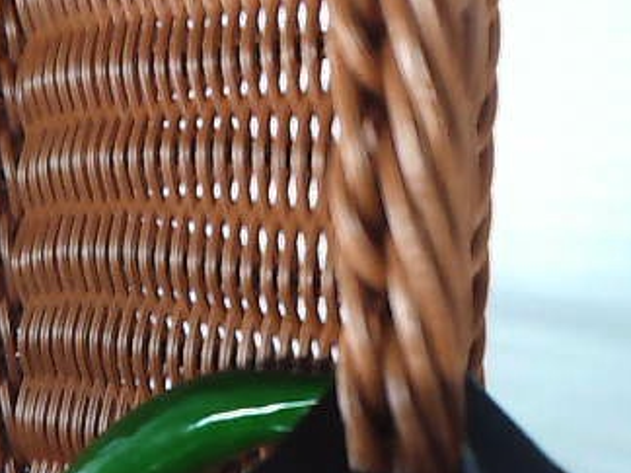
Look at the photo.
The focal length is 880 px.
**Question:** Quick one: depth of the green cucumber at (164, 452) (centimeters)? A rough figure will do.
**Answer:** Around 17cm

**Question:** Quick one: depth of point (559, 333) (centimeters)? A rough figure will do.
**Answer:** Around 28cm

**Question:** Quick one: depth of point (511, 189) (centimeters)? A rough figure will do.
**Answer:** Around 30cm

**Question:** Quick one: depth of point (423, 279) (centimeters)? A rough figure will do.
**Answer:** Around 10cm

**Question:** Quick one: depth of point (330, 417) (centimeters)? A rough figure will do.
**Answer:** Around 11cm

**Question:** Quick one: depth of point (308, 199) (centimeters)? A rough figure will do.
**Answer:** Around 19cm

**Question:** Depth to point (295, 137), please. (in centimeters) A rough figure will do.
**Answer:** Around 19cm

